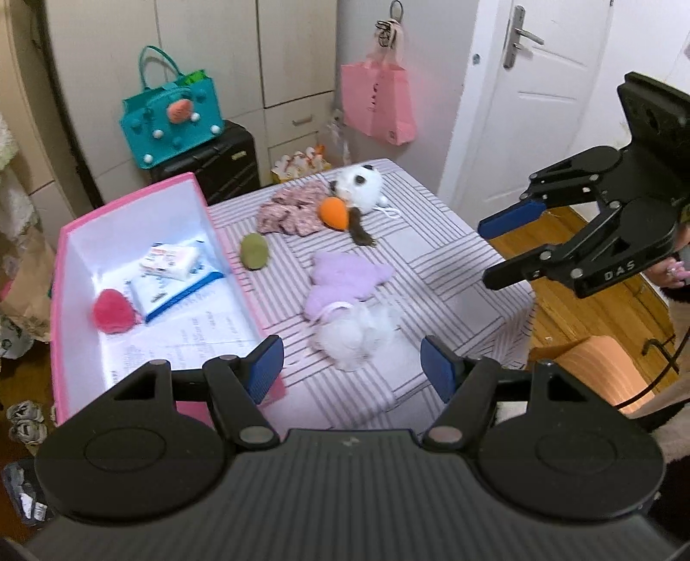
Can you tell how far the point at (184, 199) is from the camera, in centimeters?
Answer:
38.9 centimeters
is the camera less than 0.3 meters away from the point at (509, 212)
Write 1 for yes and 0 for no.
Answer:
1
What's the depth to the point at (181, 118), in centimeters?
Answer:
75.2 centimeters
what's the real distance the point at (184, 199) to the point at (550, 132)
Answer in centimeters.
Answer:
143.6 centimeters
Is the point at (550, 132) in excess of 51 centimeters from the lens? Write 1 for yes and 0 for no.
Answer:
1
